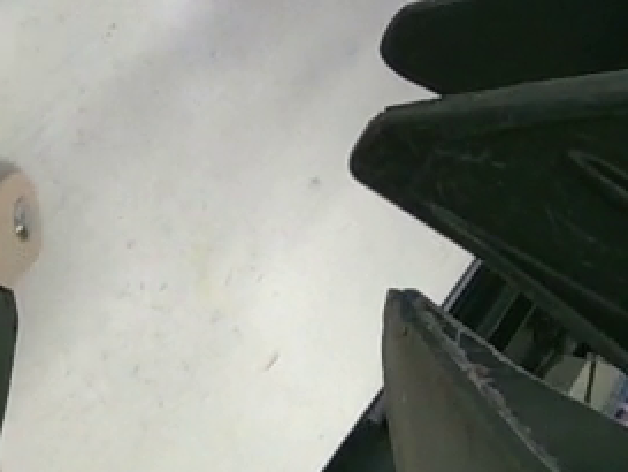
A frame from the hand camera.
(1) Which has the larger distance to the camera, the spot at (396, 231) or the spot at (389, 44)?
Solution: the spot at (396, 231)
(2) what depth is the spot at (355, 288) at
Solution: 344 millimeters
(3) what's the real distance the spot at (396, 231) to the spot at (355, 288)
Solution: 27 millimeters
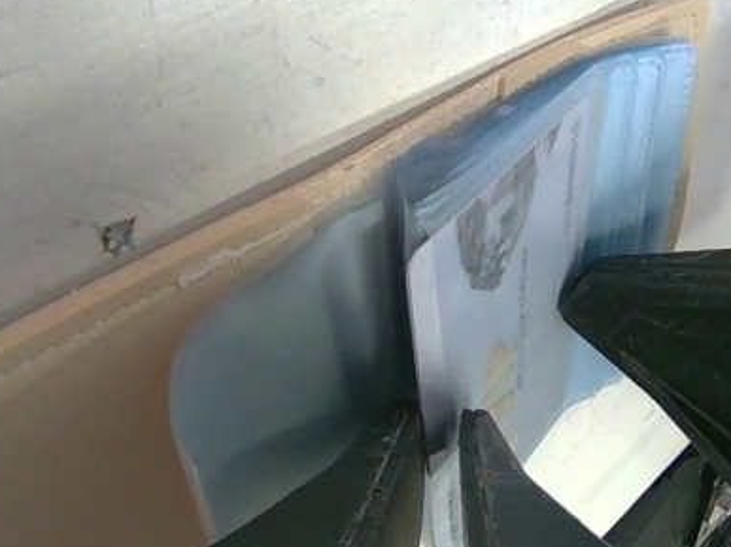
(4) Which has the larger distance to the camera, the spot at (278, 378) or the spot at (27, 285)?
Solution: the spot at (278, 378)
(5) what depth is the spot at (184, 447) at
Solution: 122 millimeters
(6) what's the real distance the spot at (663, 257) to the spot at (278, 378)
Solution: 84 millimeters
